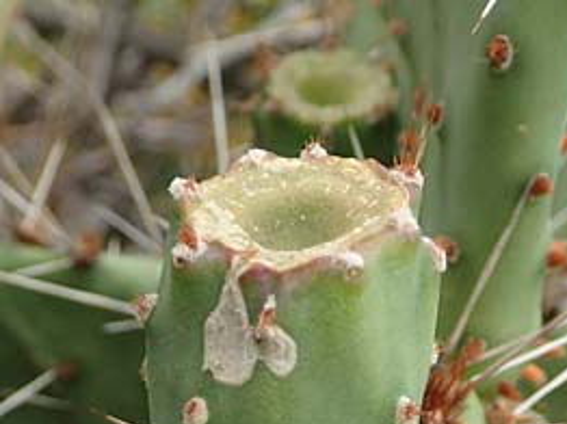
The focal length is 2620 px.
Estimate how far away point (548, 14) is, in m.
0.28
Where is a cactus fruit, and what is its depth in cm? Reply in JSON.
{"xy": [295, 388], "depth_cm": 22.3}
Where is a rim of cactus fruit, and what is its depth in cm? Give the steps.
Position in the image: (297, 208)
Endpoints: (182, 213), (407, 204)
Size in pixels = √((407 − 182)² + (213 − 204)²) = 225 px
Physical size ≈ 2.0 cm
Depth = focal length × physical size / size in pixels = 2620 × 2.0 / 225 = 23.3 cm
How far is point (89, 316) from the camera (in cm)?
33.5
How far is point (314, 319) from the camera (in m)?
0.22
